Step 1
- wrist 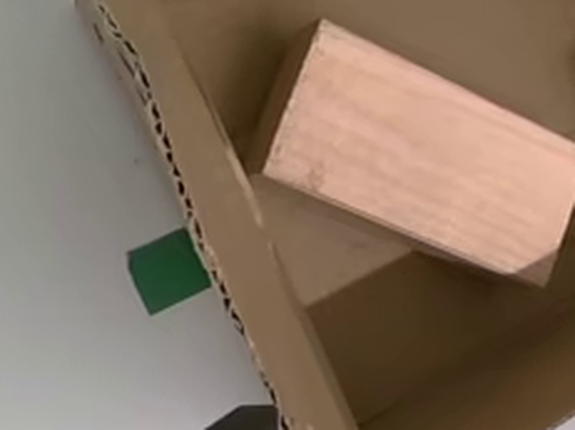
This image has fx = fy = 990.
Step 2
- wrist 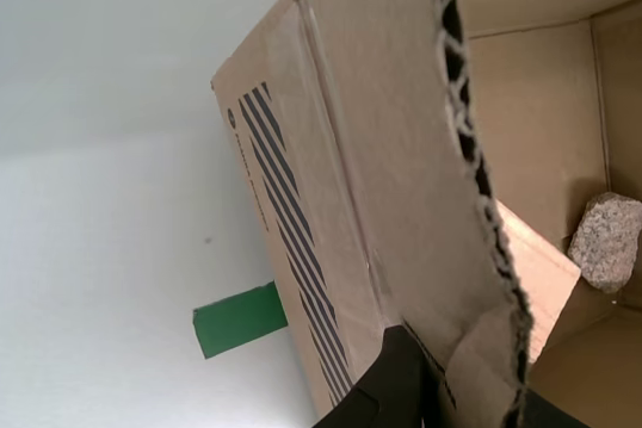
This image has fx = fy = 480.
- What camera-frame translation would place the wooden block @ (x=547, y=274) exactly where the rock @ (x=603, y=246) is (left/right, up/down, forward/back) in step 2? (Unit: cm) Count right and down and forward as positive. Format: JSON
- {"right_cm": 5.5, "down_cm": -1.8, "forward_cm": 5.2}
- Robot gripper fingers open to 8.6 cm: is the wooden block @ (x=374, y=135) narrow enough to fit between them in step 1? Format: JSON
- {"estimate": true}
